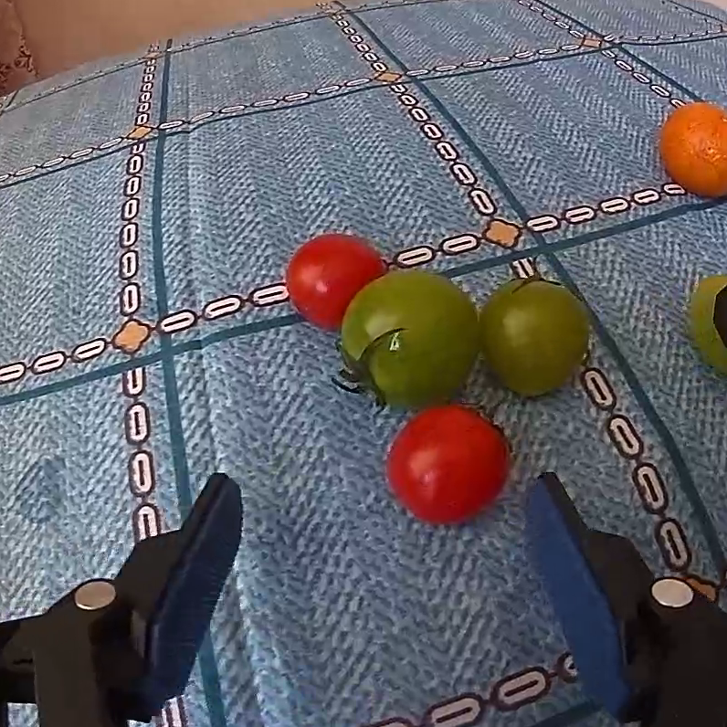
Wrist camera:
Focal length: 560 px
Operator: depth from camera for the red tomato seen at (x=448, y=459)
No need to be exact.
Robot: 12 centimetres.
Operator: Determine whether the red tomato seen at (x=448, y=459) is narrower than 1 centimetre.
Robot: No.
